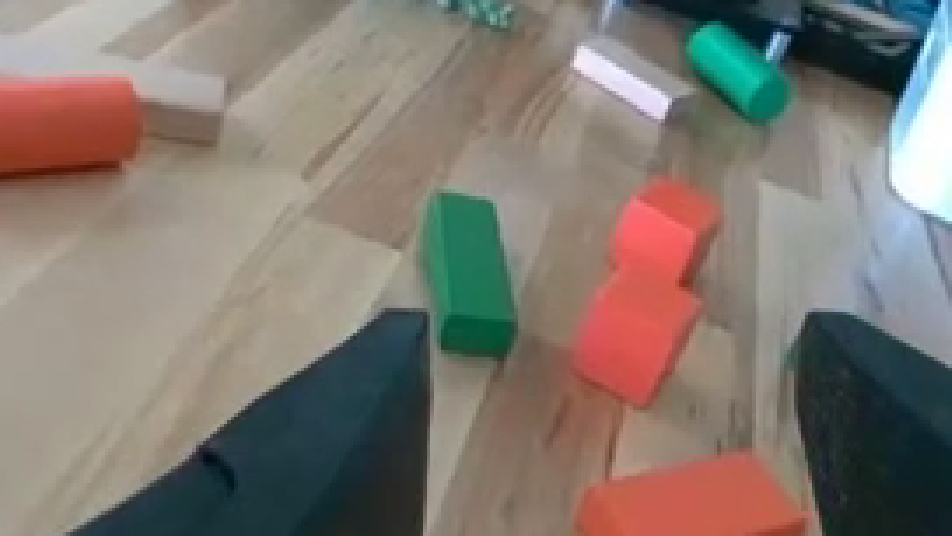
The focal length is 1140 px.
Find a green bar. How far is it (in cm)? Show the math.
Location: (729, 68)
Edges: (697, 30), (779, 112)
Apparent size = √((779 - 697)² + (112 - 30)²) = 116 px
Physical size ≈ 6.7 cm
Depth = focal length × physical size / apparent size = 1140 × 6.7 / 116 = 65.8 cm
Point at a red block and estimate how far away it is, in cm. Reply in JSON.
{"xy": [691, 523], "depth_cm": 31.0}
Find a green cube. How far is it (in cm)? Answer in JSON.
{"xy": [474, 303], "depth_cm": 36.8}
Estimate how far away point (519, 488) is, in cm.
32.3
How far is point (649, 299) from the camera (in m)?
0.372
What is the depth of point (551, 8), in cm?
67.4
